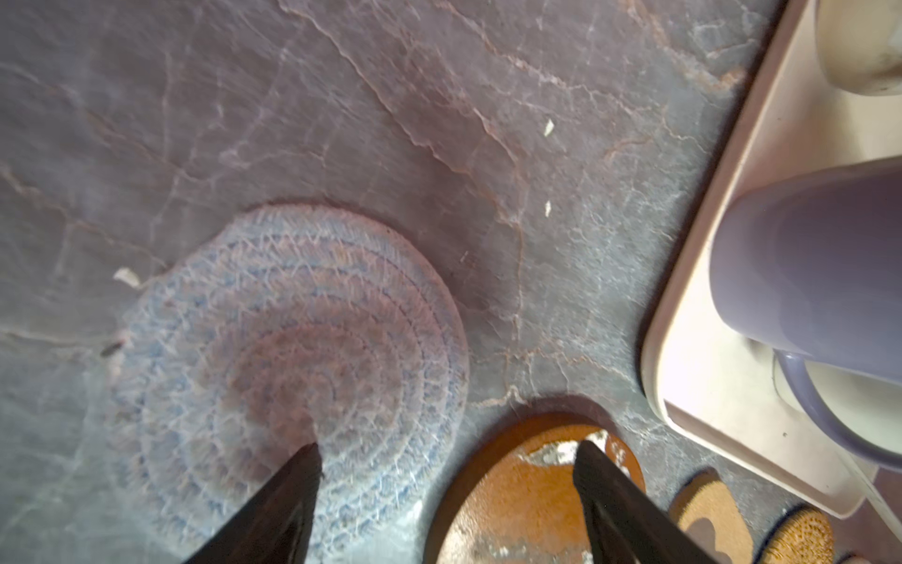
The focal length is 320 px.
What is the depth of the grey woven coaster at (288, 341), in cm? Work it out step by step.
True span ≈ 10.6 cm
Edges: (188, 257), (386, 524)
Apparent span = √((386 - 188)² + (524 - 257)²) = 332 px
Distance from the camera = focal length × true span / apparent span = 320 × 10.6 / 332 = 10.2 cm
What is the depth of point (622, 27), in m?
0.133
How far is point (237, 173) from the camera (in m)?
0.091
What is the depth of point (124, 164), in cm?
8.2
